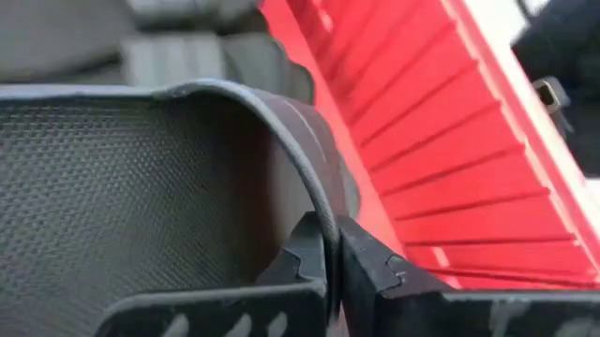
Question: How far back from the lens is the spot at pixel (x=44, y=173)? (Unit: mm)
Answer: approx. 108 mm

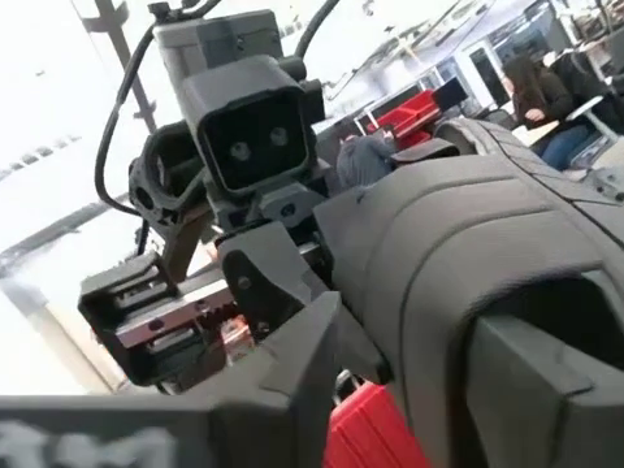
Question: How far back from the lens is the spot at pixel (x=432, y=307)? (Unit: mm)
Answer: approx. 92 mm

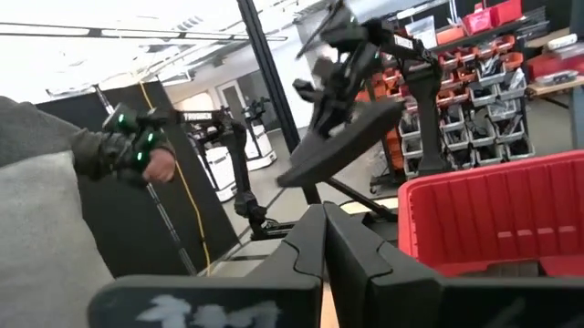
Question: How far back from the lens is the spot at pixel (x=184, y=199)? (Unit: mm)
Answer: approx. 2668 mm

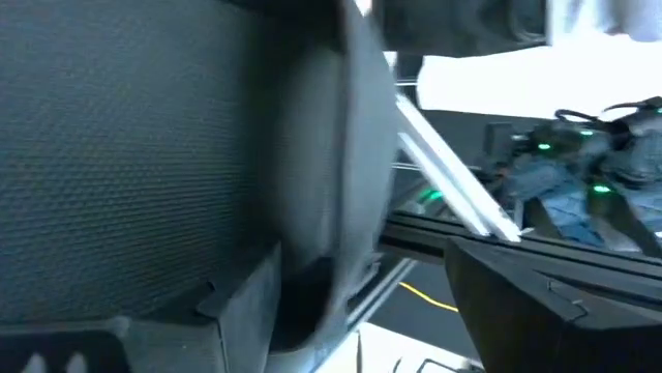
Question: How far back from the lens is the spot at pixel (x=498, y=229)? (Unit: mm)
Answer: approx. 215 mm

